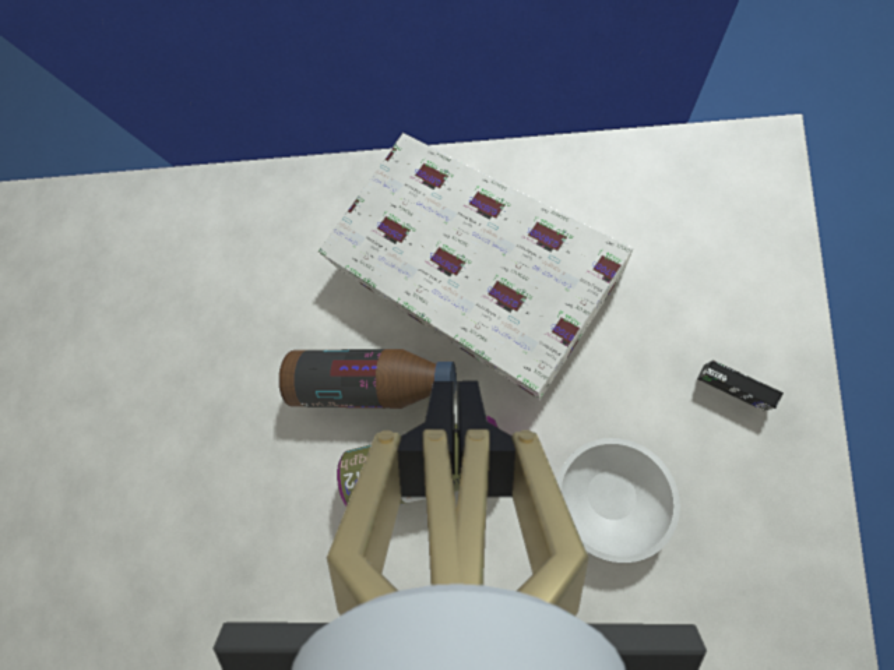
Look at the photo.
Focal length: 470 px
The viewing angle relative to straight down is 18 deg.
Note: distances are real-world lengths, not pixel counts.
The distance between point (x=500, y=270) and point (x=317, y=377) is 7.1 inches.
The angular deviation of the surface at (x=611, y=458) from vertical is 55 deg.
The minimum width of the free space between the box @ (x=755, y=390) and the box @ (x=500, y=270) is 3.7 inches.
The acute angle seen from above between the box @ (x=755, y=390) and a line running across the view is 31 deg.
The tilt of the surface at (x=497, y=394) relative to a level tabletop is 0 deg.
